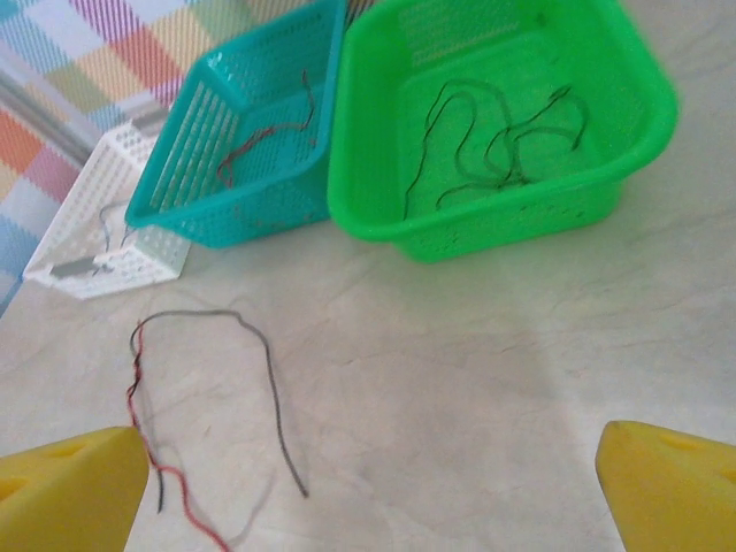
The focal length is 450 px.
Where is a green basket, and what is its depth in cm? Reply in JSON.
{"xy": [495, 120], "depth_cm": 49.3}
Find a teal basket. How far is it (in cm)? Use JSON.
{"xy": [257, 86], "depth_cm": 70.6}
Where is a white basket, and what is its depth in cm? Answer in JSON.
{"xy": [73, 263], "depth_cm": 54.8}
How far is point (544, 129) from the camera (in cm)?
45.5
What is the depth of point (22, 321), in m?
0.70
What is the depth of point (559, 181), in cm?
30.3
